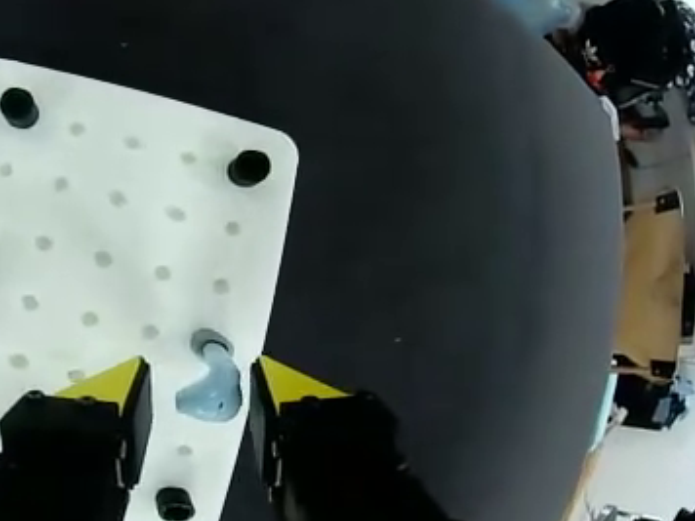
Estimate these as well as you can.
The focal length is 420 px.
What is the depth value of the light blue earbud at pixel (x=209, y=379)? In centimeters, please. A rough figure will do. 10 centimeters
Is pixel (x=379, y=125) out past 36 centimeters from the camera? No
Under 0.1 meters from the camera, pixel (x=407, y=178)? No
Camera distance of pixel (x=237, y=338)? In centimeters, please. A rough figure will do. 13 centimeters
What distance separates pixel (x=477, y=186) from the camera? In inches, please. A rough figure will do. 8 inches
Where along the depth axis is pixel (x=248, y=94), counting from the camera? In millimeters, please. 147 millimeters
